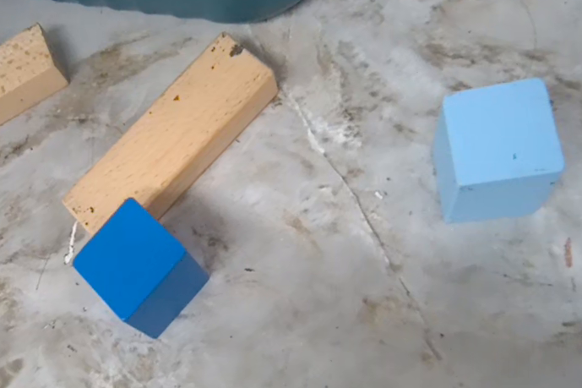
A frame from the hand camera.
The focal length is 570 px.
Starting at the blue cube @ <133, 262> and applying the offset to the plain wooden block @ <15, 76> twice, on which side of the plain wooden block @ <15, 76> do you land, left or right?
left

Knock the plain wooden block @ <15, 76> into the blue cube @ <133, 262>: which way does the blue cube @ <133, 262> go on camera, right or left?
right

